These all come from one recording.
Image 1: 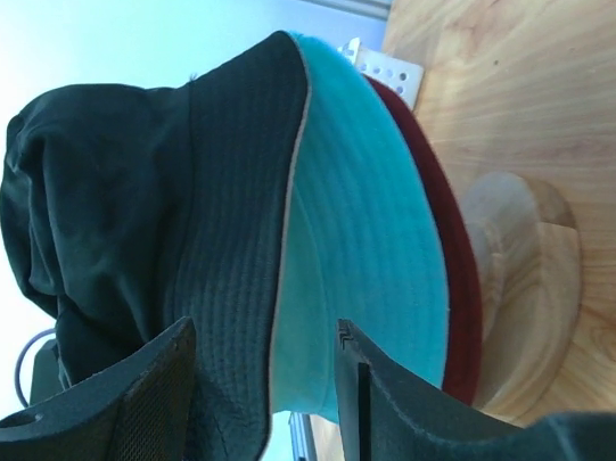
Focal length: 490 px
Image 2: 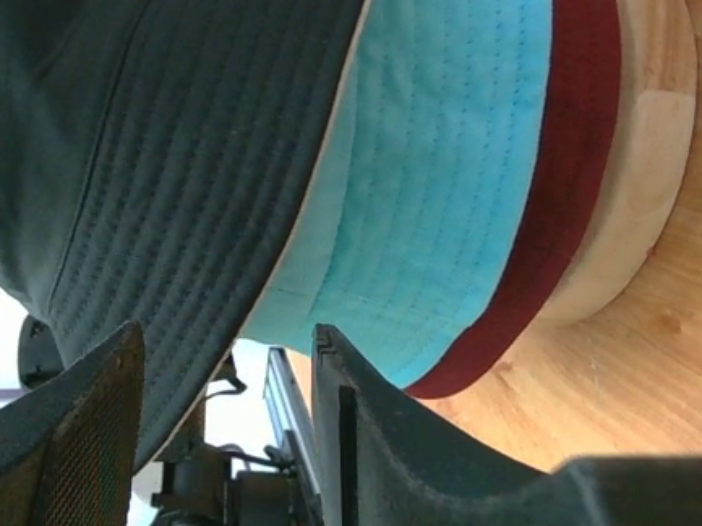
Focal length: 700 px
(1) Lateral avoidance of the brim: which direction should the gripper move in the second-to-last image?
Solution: Left
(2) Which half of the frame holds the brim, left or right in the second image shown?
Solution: Left
